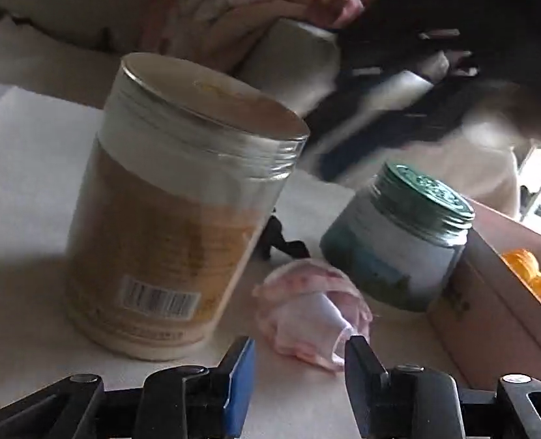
1. Need the camera-distance difference: the point at (446, 260) minus the point at (379, 132). Use a full sentence.
The camera's distance to the point at (446, 260) is greater than its distance to the point at (379, 132) by 6.5 centimetres.
2. Is the point at (222, 176) in excess of 20 centimetres from the lens? Write 1 for yes and 0 for no.
0
3. For the log: distance between the point at (379, 132) and the point at (368, 54)? Use a full sentence.
A string stretched from the point at (379, 132) to the point at (368, 54) would measure 3.7 centimetres.
4. Find the depth of the point at (25, 53). Use a full sentence.
Seen from the camera, the point at (25, 53) lies at a depth of 64.0 centimetres.
5. Let me know the depth of the point at (407, 333). Use a full sentence.
The estimated depth of the point at (407, 333) from the camera is 29.0 centimetres.
6. Tell me how far into the scene the point at (368, 54) sits, measured from the camera. Use a full sentence.
The picture puts the point at (368, 54) at a depth of 18.5 centimetres.
